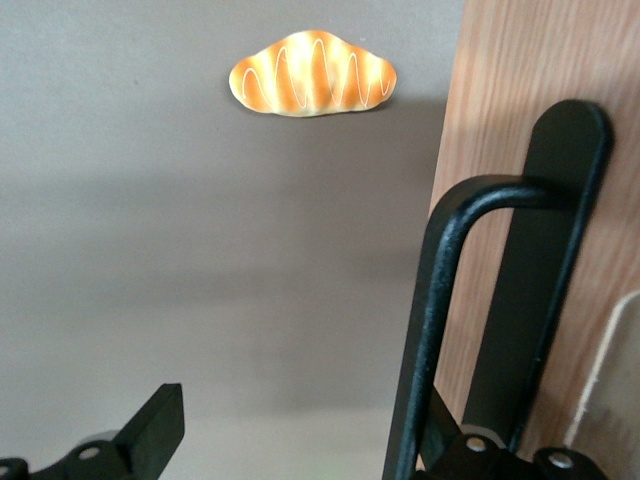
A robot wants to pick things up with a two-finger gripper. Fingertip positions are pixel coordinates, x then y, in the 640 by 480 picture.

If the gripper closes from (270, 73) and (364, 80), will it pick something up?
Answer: No

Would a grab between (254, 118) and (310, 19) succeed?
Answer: Yes

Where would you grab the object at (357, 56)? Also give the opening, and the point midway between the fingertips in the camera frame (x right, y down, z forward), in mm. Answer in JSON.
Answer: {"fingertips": [[312, 18], [314, 127]], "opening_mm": 84, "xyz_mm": [-8, -142, 321]}

